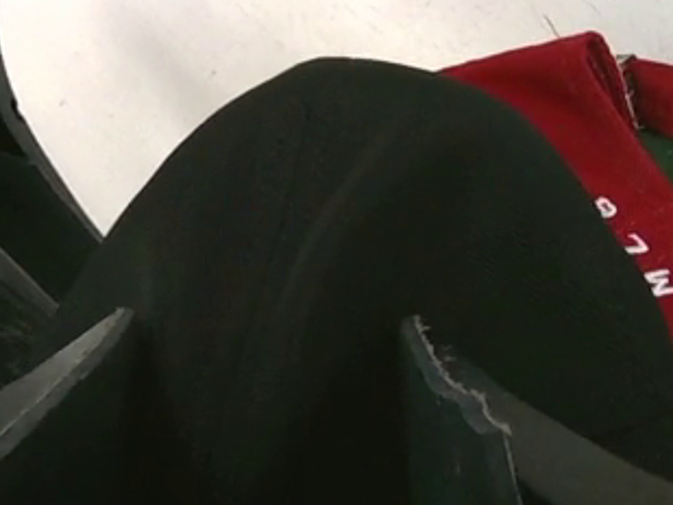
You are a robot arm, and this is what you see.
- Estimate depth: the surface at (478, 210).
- 6 inches
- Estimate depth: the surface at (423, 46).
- 18 inches
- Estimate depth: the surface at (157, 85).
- 21 inches
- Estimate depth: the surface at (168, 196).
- 6 inches
